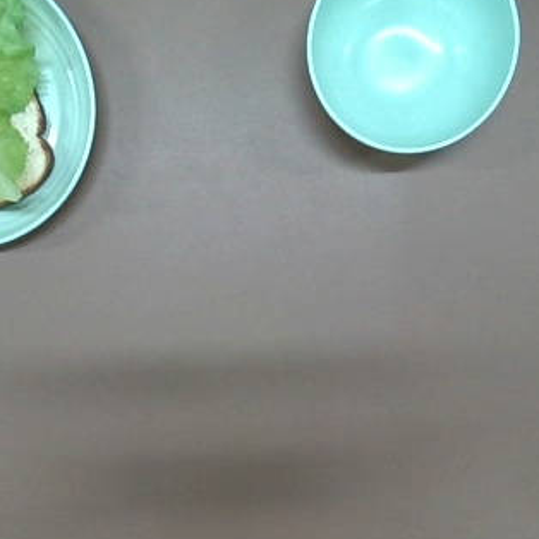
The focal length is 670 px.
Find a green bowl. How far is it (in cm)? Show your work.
Position in the image: (416, 28)
Edges: (308, 49), (517, 49)
Span in pixels = 517 − 308 = 209 px
Real span ≈ 13.3 cm
Depth = focal length × real span ÷ span in pixels = 670 × 13.3 ÷ 209 = 42.6 cm
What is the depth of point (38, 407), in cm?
52.7
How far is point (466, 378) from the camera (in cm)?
51.7
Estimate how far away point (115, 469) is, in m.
0.536
